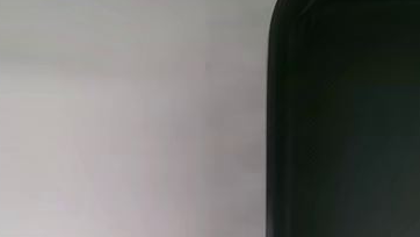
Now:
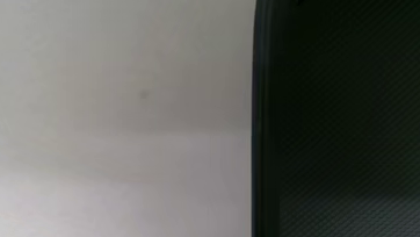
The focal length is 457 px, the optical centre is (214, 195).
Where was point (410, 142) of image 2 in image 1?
[396, 110]
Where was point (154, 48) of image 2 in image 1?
[212, 41]
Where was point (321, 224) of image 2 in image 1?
[331, 170]
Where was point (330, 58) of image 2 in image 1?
[338, 49]
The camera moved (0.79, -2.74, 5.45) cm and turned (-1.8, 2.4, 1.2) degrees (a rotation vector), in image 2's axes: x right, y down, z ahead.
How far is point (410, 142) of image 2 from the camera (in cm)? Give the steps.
In image 1: (396, 110)
Lens distortion: small
Corrected for the turn = (396, 110) rotated by (1.8, -2.4, -1.2) degrees = (373, 93)
Shift in y = 93 - 142 = -49 px
Pixels from centre = 93 - 195 = -102 px
Depth = (focal length * move down - pixels from centre * move ahead) / shift = (457 * (-2.74) - (-102) * 5.45) / (-49) = (-1252.18 - (-555.9)) / (-49) = -696.28 / (-49) = 14.2 cm
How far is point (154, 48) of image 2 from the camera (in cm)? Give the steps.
In image 1: (212, 41)
Lens distortion: small
Corrected for the turn = (212, 41) rotated by (1.8, -2.4, -1.2) degrees = (189, 25)
Shift in x = 189 - 154 = 35 px
Pixels from centre = 189 - 214 = -25 px
Depth = (focal length * move right - pixels from centre * move ahead) / shift = (457 * 0.79 - (-25) * 5.45) / 35 = (361.03 - (-136.25)) / 35 = 497.28 / 35 = 14.2 cm
